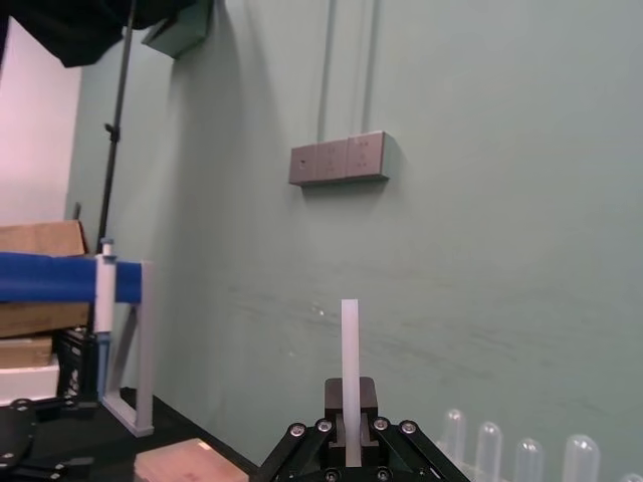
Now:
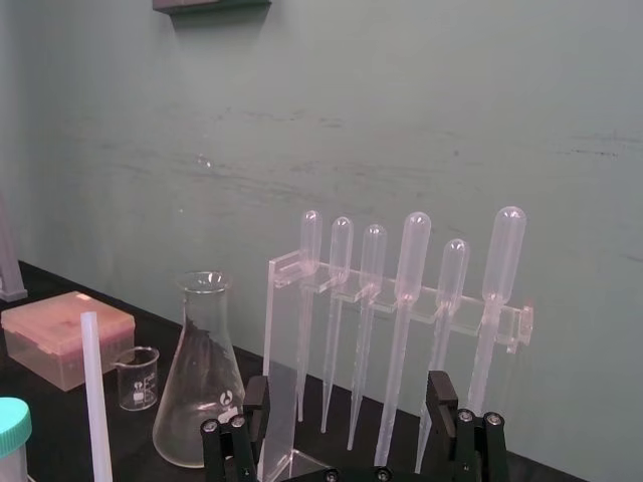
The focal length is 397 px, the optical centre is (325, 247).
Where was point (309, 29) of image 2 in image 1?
[424, 200]
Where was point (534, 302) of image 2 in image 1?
out of view
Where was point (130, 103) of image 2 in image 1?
[258, 255]
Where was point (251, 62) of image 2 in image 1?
[369, 226]
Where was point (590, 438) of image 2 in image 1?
out of view
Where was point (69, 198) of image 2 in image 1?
[193, 331]
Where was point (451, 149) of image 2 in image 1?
[579, 317]
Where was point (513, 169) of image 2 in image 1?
out of view
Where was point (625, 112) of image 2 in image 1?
out of view
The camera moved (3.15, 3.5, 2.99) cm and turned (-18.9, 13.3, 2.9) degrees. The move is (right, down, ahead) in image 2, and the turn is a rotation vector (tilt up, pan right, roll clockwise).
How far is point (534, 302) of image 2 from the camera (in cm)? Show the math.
Match in image 1: out of view, so can't triangulate
Depth: about 57.8 cm
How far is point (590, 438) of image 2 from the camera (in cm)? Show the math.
Match in image 1: out of view, so can't triangulate
Depth: about 57.4 cm
